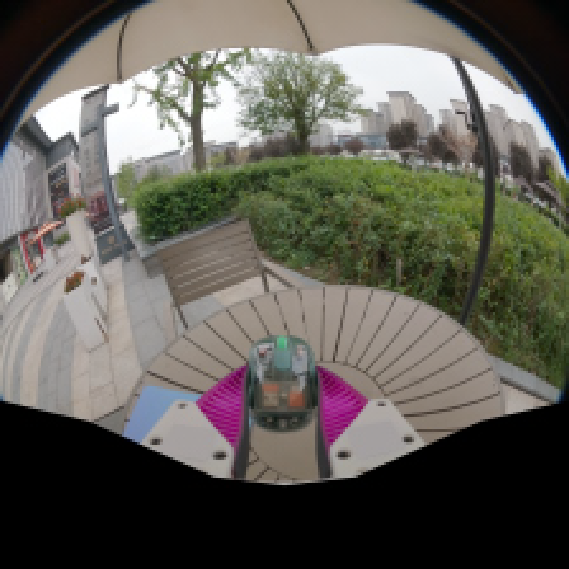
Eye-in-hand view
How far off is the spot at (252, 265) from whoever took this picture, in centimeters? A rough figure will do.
It's 110 centimeters away.

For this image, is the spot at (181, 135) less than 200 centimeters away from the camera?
no

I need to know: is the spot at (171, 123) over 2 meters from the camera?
yes

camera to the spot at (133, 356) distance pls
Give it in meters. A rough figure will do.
Around 1.42 meters.

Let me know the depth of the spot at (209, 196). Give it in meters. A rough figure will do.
Estimated at 3.17 meters.

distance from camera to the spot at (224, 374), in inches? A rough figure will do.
Estimated at 17 inches.

